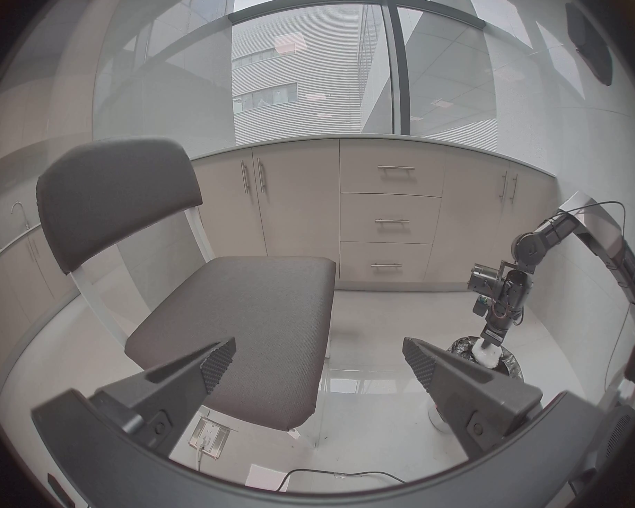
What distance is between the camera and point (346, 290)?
3.371 ft

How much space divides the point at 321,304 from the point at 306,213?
21.67 inches

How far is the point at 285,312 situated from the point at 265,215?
630 millimetres

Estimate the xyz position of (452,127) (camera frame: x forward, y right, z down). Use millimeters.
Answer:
(872, 909, -847)

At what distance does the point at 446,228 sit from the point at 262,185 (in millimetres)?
866

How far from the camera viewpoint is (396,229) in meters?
0.765

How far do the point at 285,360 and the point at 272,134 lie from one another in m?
1.361

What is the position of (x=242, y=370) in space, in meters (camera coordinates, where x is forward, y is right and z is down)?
(0.195, -0.096, 0.149)

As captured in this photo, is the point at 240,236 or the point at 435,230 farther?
the point at 240,236

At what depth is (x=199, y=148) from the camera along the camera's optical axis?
82.5 cm

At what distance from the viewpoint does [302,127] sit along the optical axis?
1060 mm

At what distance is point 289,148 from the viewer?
2.185 ft

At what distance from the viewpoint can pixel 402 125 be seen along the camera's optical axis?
2.898 feet

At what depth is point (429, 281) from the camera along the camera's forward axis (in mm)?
864

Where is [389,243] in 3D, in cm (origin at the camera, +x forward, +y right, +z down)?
(80.1, 33.4, -4.9)

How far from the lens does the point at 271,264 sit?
17.28 inches

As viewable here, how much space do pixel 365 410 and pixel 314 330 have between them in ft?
1.546

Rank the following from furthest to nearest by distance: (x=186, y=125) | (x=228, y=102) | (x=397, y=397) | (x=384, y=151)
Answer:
(x=228, y=102), (x=186, y=125), (x=384, y=151), (x=397, y=397)

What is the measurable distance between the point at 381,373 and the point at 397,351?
122mm

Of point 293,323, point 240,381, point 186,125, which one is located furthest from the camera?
point 186,125

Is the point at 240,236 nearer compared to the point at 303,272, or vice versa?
the point at 303,272

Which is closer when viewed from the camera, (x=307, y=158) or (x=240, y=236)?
(x=307, y=158)

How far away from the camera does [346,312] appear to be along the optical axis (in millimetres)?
878
